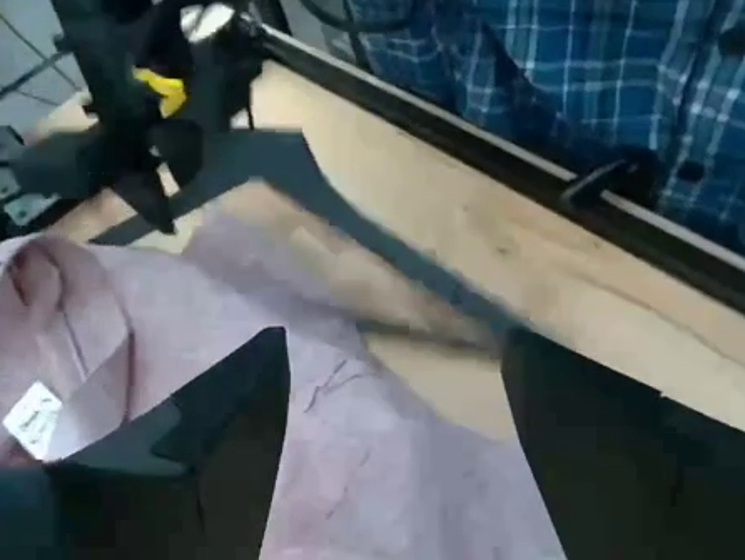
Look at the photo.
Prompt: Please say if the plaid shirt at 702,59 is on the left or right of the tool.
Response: Right

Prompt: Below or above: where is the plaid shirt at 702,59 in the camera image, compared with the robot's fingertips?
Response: Above

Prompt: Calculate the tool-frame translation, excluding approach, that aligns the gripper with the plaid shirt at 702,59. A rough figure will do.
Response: 20 centimeters right, then 6 centimeters up

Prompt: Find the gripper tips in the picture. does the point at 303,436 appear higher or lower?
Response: Lower

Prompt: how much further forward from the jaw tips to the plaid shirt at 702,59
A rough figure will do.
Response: 25 centimeters

